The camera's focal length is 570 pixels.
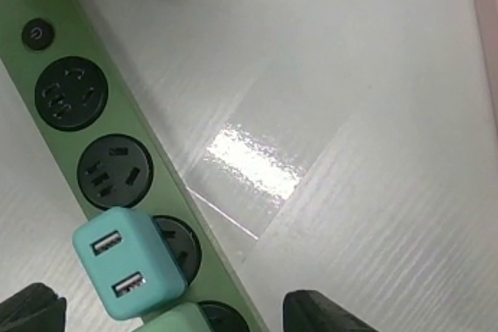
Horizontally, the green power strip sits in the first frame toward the left.
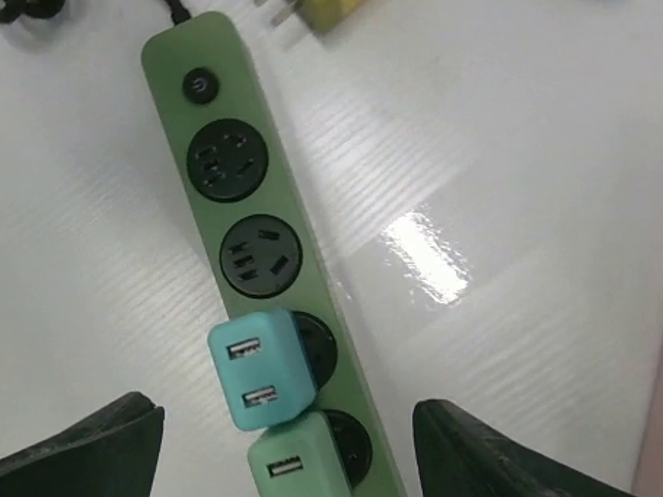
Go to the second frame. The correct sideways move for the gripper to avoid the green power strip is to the right.
